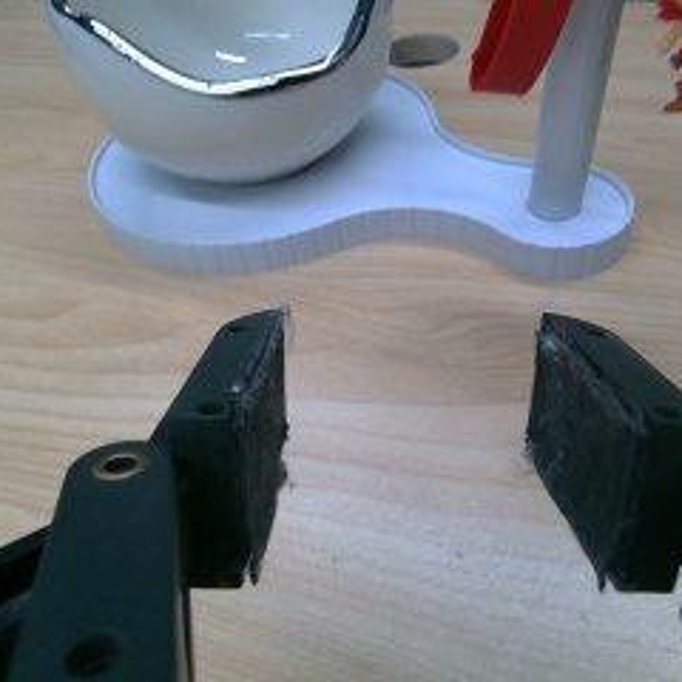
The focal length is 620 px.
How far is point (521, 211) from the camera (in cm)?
23.9
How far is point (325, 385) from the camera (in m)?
0.208
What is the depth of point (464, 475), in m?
0.179
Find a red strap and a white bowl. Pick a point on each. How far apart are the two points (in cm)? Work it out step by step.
Red strap: at (495, 69), depth: about 17.7 cm
White bowl: at (228, 83), depth: about 21.3 cm
Gap in the image plane: about 8.5 cm
Depth gap = 21.3 - 17.7 = 3.6 cm
Total distance = sqrt(gap in the image plane^2 + depth gap^2) = sqrt(8.5^2 + 3.6^2) = 9.2 cm
